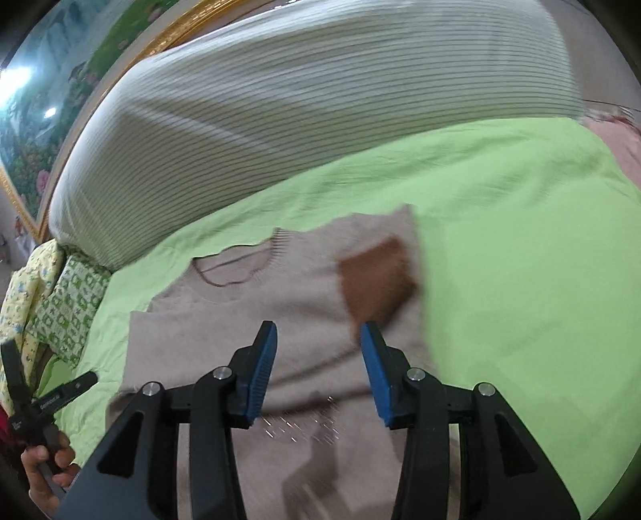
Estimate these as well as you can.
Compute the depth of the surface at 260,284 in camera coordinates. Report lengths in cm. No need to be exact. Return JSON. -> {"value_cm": 28}
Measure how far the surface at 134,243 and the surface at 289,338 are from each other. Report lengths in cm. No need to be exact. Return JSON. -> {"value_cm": 48}
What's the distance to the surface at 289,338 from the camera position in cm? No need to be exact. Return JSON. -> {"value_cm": 20}
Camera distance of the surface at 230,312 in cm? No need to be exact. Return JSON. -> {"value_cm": 27}
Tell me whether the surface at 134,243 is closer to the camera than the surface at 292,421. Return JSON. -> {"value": false}
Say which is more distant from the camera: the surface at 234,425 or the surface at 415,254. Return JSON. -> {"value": "surface at 415,254"}
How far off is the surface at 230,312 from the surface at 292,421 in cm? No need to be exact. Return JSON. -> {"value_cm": 16}
